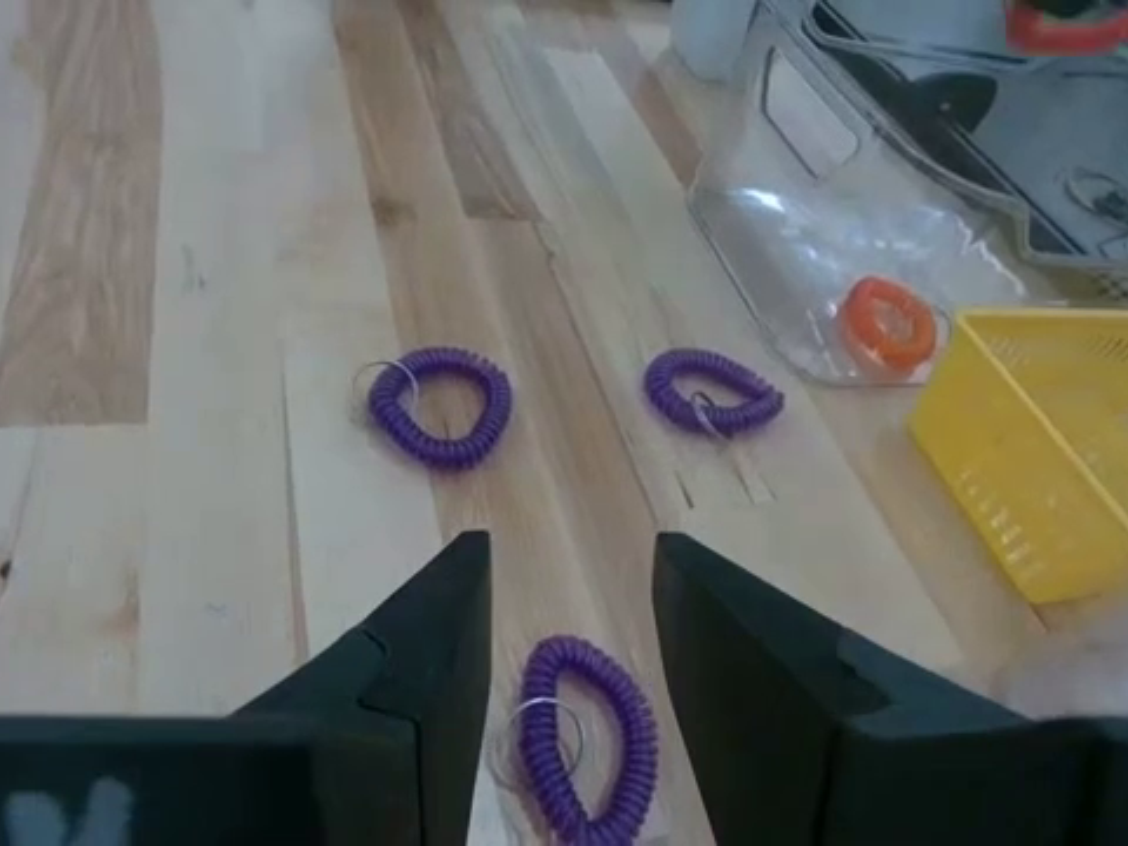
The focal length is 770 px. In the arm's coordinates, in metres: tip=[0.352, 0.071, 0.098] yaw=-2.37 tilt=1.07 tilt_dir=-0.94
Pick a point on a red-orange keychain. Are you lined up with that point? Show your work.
Red-orange keychain: pixel (898, 351)
Going straight down, the gripper lands at: (434, 772)
Gap right in the picture ≈ 0.202 m
Gap up in the picture ≈ 0.193 m
Picture right, in the arm's axes = (cos(yaw), sin(yaw)) = (cos(-2.37), sin(-2.37)) = (-0.717, -0.697)
Picture up, in the arm's axes = (-sin(yaw), cos(yaw)) = (0.697, -0.717)
Move = gap right × picture right + gap up × picture up = 0.202 × (-0.717, -0.697) + 0.193 × (0.697, -0.717) = (-0.010, -0.279) m
Target = tip + move = (0.352, 0.071) + (-0.010, -0.279) = (0.342, -0.208) m
Distance to move = √((-0.010)² + (-0.279)²) = 0.279 m
Lined up (within 0.02 m)? 0.279 ≥ 0.02, so no
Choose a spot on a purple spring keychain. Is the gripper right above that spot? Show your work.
Purple spring keychain: pixel (562, 654)
Going straight down, the gripper lands at: (434, 772)
Gap right in the picture ≈ 0.034 m
Gap up in the picture ≈ 0.032 m
Picture right, in the arm's axes = (cos(yaw), sin(yaw)) = (cos(-2.37), sin(-2.37)) = (-0.717, -0.697)
Picture up, in the arm's axes = (-sin(yaw), cos(yaw)) = (0.697, -0.717)
Move = gap right × picture right + gap up × picture up = 0.034 × (-0.717, -0.697) + 0.032 × (0.697, -0.717) = (-0.002, -0.047) m
Target = tip + move = (0.352, 0.071) + (-0.002, -0.047) = (0.350, 0.024) m
Distance to move = √((-0.002)² + (-0.047)²) = 0.047 m
Lined up (within 0.02 m)? 0.047 ≥ 0.02, so no
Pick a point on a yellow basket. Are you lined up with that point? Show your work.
Yellow basket: pixel (1079, 419)
Going straight down, the gripper lands at: (434, 772)
Gap right in the picture ≈ 0.290 m
Gap up in the picture ≈ 0.170 m
Picture right, in the arm's axes = (cos(yaw), sin(yaw)) = (cos(-2.37), sin(-2.37)) = (-0.717, -0.697)
Picture up, in the arm's axes = (-sin(yaw), cos(yaw)) = (0.697, -0.717)
Move = gap right × picture right + gap up × picture up = 0.290 × (-0.717, -0.697) + 0.170 × (0.697, -0.717) = (-0.089, -0.324) m
Target = tip + move = (0.352, 0.071) + (-0.089, -0.324) = (0.263, -0.253) m
Distance to move = √((-0.089)² + (-0.324)²) = 0.336 m
Lined up (within 0.02 m)? 0.336 ≥ 0.02, so no
